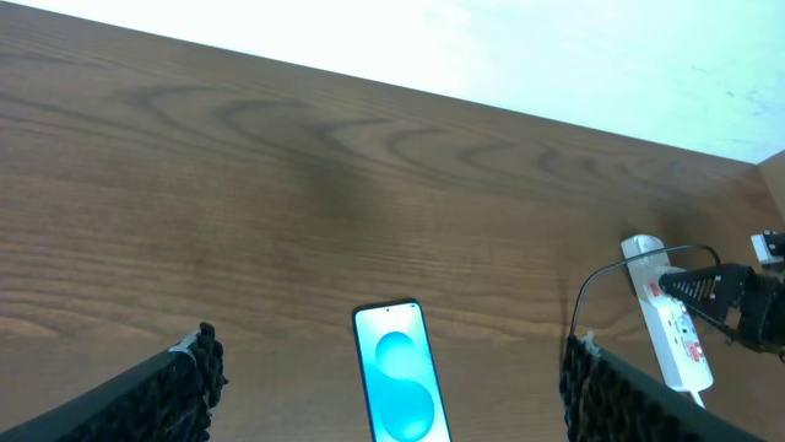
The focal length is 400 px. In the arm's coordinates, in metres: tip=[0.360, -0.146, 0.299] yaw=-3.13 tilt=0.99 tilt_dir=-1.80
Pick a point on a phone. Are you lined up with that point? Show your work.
Phone: at (407, 416)
Spot straight below the gripper: (276, 414)
Gap right in the picture ≈ 0.121 m
Gap up in the picture ≈ 0.000 m
Picture right, in the arm's axes = (cos(yaw), sin(yaw)) = (cos(-3.13), sin(-3.13)) = (-1.000, -0.012)
Picture up, in the arm's axes = (-sin(yaw), cos(yaw)) = (0.012, -1.000)
Move = gap right × picture right + gap up × picture up = 0.121 × (-1.000, -0.012) + 0.000 × (0.012, -1.000) = (-0.121, -0.001) m
Target = tip + move = (0.360, -0.146) + (-0.121, -0.001) = (0.239, -0.147) m
Length of the move = √((-0.121)² + (-0.001)²) = 0.121 m
Lined up (within 0.02 m)? 0.121 ≥ 0.02, so no
